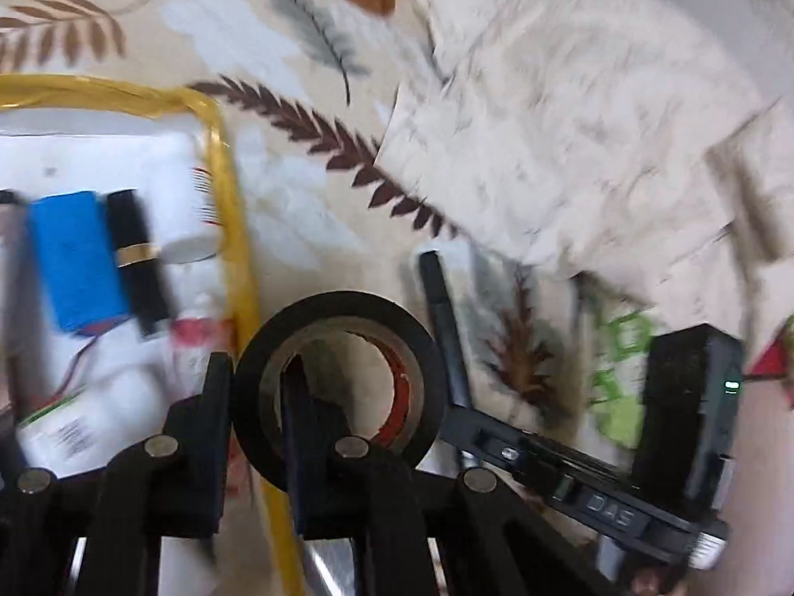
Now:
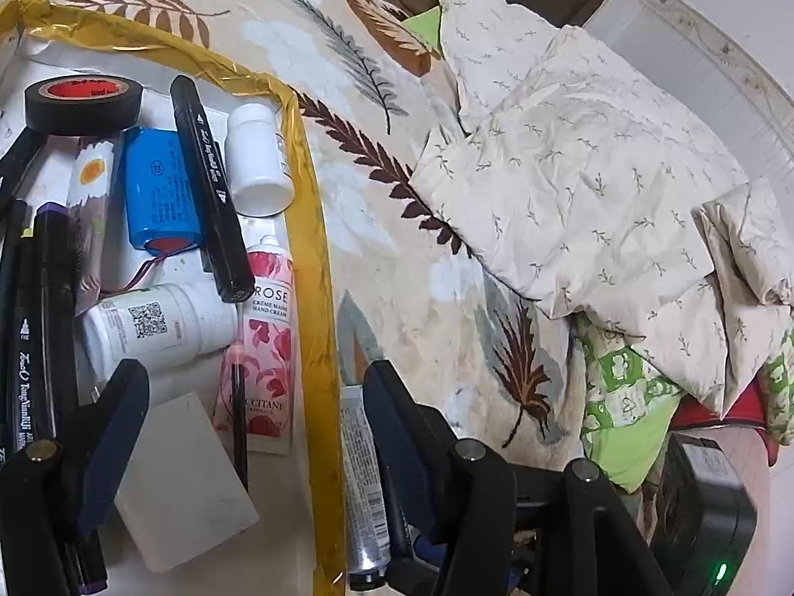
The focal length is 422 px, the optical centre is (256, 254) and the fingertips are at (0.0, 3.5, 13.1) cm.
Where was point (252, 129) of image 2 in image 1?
[165, 169]
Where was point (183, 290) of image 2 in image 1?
[109, 388]
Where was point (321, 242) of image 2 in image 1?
[250, 298]
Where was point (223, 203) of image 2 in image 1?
[143, 273]
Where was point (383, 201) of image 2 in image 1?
[344, 195]
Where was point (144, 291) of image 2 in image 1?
[72, 401]
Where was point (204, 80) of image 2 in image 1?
[112, 112]
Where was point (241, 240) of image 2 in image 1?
[168, 307]
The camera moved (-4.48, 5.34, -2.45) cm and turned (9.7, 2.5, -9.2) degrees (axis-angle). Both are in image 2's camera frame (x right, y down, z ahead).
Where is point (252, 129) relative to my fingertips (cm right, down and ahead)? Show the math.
Same point in image 1: (165, 169)
Lens distortion: small
Corrected for the turn = (165, 169) rotated by (-9.7, -2.5, 9.2) degrees = (157, 226)
Parallax in y = 226 − 129 = 97 px
Pixels from centre = 226 − 254 = -28 px
Depth = (focal length × move down − pixels from centre × move ahead) ÷ parallax = (422 × 5.34 − (-28) × (-2.45)) ÷ 97 = (2253.48 − 68.6) ÷ 97 = 2184.88 ÷ 97 = 22.5 cm
Right of the camera ≈ -0.2 cm
Down from the camera ≈ -6.9 cm
Offset = (right, down, depth) − fingertips = (-0.2, -6.9, 22.5) − (0.0, 3.5, 13.1) = (-0.2, -10.4, 9.4) cm
Would closing now pinch that exact spot? no
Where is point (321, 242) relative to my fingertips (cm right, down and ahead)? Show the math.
Same point in image 1: (250, 298)
Lens distortion: small
Corrected for the turn = (250, 298) rotated by (-9.7, -2.5, 9.2) degrees = (218, 369)
Parallax in y = 369 − 242 = 127 px
Pixels from centre = 369 − 254 = 115 px
Depth = (focal length × move down − pixels from centre × move ahead) ÷ parallax = (422 × 5.34 − 115 × (-2.45)) ÷ 127 = (2253.48 − (-281.75)) ÷ 127 = 2535.23 ÷ 127 = 20.0 cm
Right of the camera = (x − centre x) × depth ÷ focal length = (321 − 256) × 20.0 ÷ 422 = 3.1 cm
Down from the camera = (y − centre y) × depth ÷ focal length = (242 − 254) × 20.0 ÷ 422 = -0.6 cm
Offset = (right, down, depth) − fingertips = (3.1, -0.6, 20.0) − (0.0, 3.5, 13.1) = (3.1, -4.1, 6.9) cm
Would closing now pinch that exact spot? no
